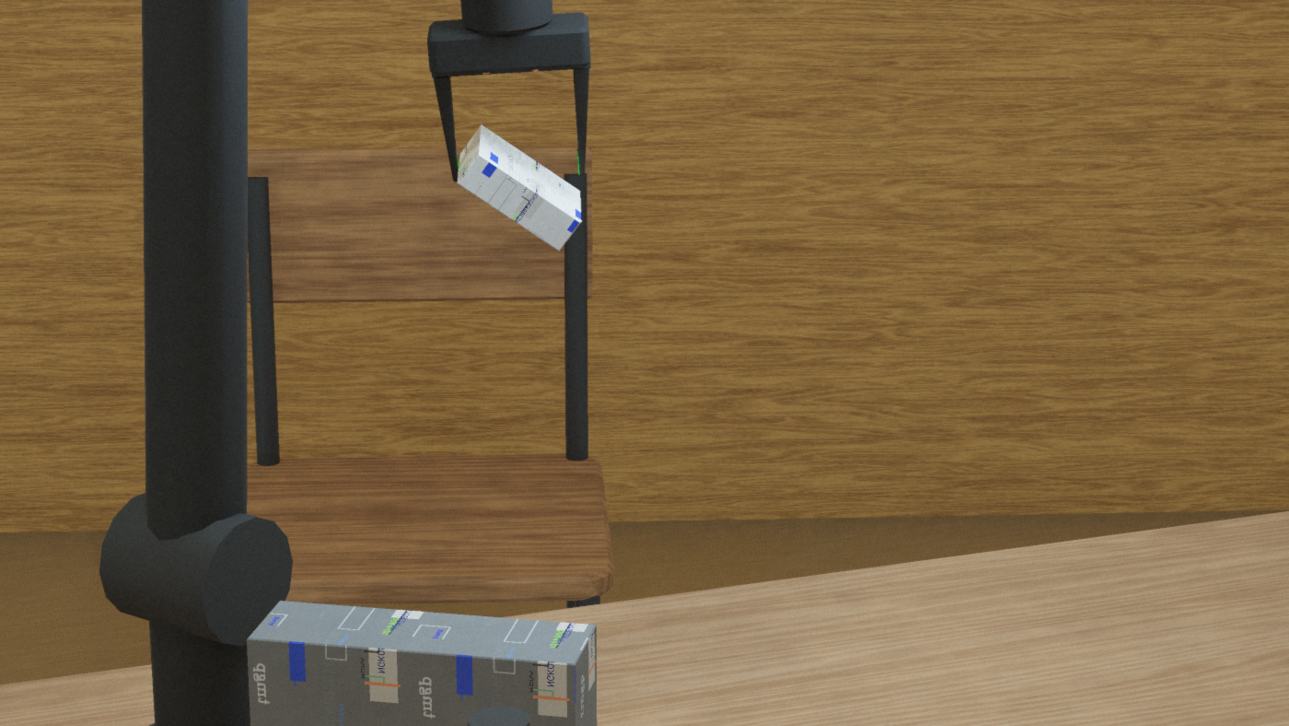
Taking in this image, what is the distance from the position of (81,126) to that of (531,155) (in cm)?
122.8

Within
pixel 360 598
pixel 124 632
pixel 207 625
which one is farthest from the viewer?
pixel 124 632

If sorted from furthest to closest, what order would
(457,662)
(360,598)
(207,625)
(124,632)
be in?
(124,632), (360,598), (207,625), (457,662)

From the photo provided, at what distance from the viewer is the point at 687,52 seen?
414.7 centimetres

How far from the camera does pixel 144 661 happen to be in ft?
12.526

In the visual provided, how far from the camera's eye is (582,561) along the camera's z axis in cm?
293.7

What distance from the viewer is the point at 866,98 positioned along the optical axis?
13.726 feet

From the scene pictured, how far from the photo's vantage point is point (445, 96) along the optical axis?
6.065ft

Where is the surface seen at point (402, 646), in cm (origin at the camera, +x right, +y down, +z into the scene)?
(-13.8, 16.1, 150.7)

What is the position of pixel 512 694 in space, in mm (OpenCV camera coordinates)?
(-75, 187, 1496)

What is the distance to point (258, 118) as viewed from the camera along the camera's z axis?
4139 mm

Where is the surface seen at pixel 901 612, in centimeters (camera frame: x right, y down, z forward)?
(19.5, 18.9, 200.4)

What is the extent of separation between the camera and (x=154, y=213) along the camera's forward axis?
5.205ft

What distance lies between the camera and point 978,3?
13.612ft

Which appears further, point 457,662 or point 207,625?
point 207,625

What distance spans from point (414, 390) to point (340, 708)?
9.106 ft

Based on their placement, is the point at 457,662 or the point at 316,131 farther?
the point at 316,131

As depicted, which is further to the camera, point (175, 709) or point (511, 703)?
point (175, 709)

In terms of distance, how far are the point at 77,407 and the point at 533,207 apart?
2560 mm

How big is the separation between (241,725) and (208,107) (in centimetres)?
39.8

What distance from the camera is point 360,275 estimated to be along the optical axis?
3.191 m

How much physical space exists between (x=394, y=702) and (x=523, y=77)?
2.709 m

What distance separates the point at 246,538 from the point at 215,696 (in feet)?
0.351
